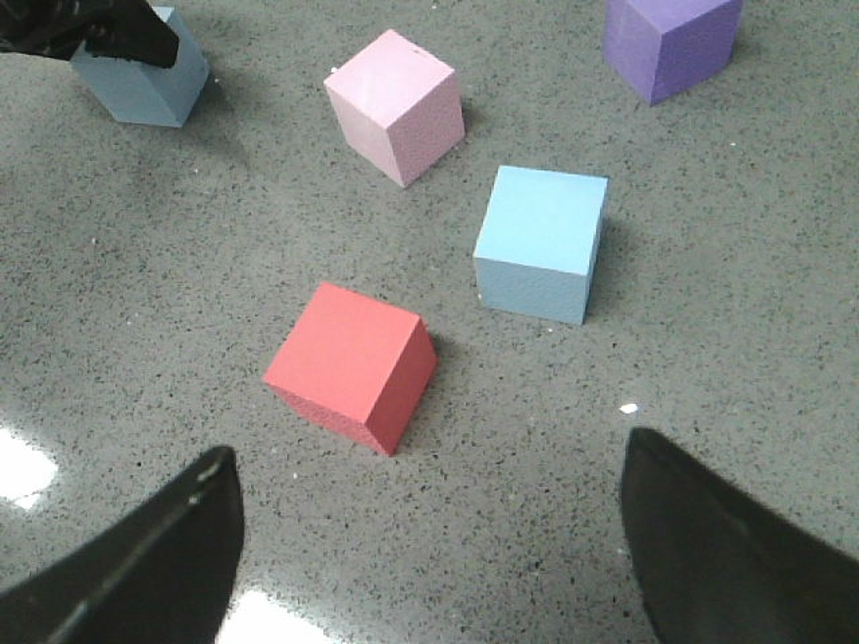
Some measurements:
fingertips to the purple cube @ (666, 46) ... Right 5.5 in, up 3.0 in, forward 13.2 in.
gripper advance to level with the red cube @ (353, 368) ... 7.7 in.
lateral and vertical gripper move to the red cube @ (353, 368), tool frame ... Left 1.6 in, down 2.8 in.
